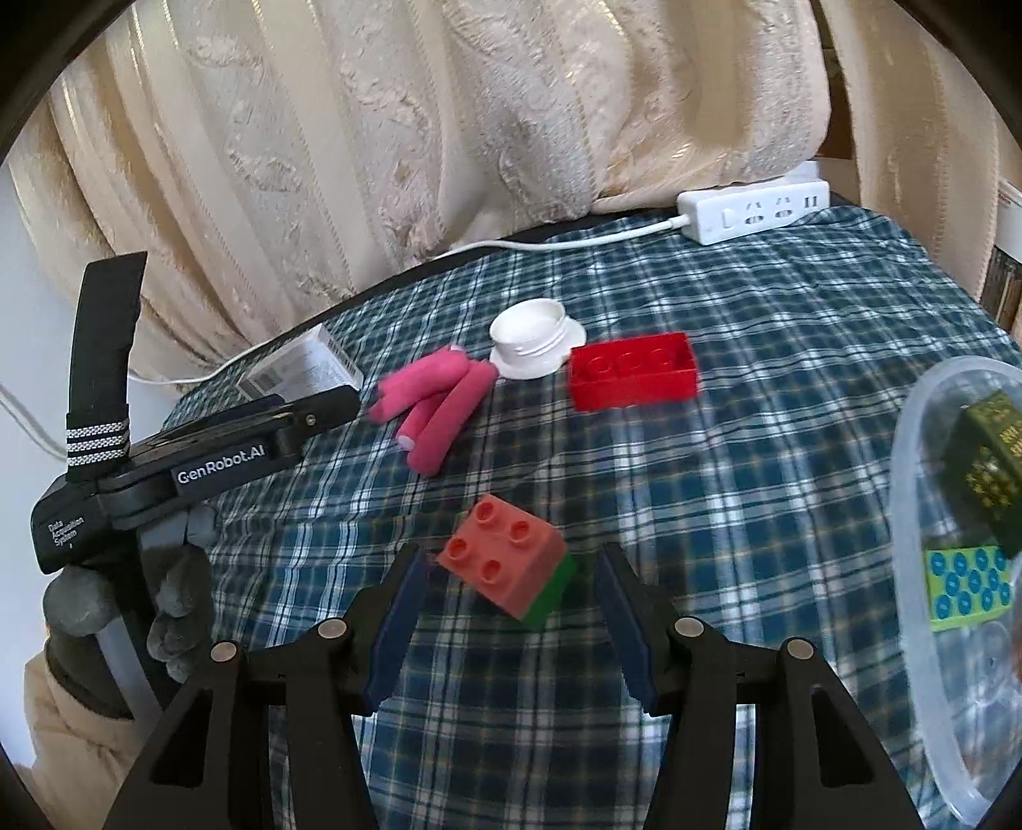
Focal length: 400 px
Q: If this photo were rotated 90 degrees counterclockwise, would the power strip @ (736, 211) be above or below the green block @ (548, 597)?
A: above
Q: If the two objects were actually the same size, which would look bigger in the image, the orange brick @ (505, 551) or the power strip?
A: the orange brick
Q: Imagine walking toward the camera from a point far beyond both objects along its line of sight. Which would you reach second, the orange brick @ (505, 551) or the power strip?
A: the orange brick
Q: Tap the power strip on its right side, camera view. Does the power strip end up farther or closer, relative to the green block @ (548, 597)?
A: closer
